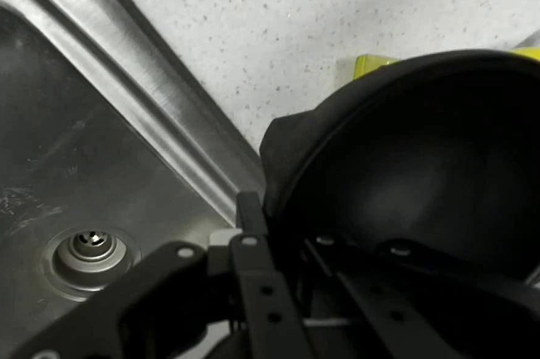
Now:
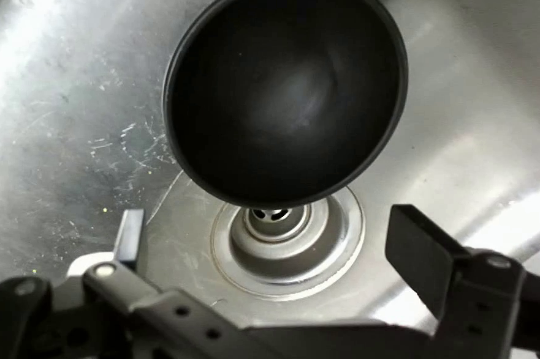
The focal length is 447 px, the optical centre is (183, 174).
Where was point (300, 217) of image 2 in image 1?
[109, 247]
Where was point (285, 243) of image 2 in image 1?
[96, 263]
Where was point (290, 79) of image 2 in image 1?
[89, 176]
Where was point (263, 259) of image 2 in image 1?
[79, 272]
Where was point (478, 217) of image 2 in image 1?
hidden
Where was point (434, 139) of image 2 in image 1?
[185, 214]
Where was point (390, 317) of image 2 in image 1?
hidden
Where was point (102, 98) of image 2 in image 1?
out of view
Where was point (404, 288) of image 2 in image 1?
hidden
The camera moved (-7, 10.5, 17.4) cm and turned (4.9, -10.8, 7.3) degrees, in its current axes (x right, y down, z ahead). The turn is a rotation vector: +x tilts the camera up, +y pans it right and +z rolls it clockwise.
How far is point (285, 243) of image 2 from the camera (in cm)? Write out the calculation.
Match in image 1: (96, 263)
Lens distortion: small
Without the rotation = (96, 263) rotated by (-4.9, 10.8, -7.3) degrees = (195, 307)
Parallax in x = 195 - 285 = -90 px
Pixels from centre = 195 - 183 = 12 px
Depth = (focal length * move right - pixels from centre * move ahead) / parallax = (447 * (-7) - 12 * 17.4) / (-90) = (-3129 - 208.8) / (-90) = -3337.8 / (-90) = 37.1 cm
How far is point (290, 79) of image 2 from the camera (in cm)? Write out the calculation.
Match in image 1: (89, 176)
Lens distortion: small
Without the rotation = (89, 176) rotated by (-4.9, 10.8, -7.3) degrees = (178, 220)
Parallax in y = 220 - 79 = 141 px
Pixels from centre = 220 - 174 = 46 px
Depth = (focal length * move down - pixels from centre * move ahead) / parallax = (447 * 10.5 - 46 * 17.4) / 141 = (4693.5 - 800.4) / 141 = 3893.1 / 141 = 27.6 cm
